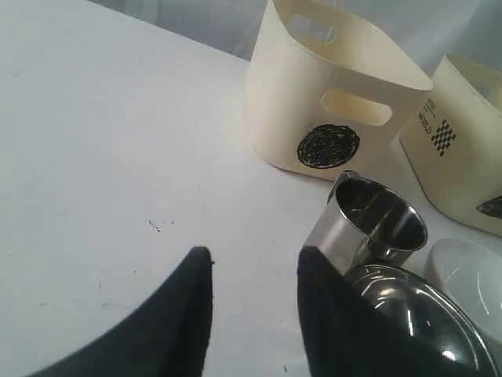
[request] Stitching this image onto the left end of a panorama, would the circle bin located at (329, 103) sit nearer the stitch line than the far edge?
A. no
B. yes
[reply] B.
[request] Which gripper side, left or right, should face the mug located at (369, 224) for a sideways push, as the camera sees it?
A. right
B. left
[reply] A.
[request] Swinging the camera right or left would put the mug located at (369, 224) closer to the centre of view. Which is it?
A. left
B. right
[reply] B.
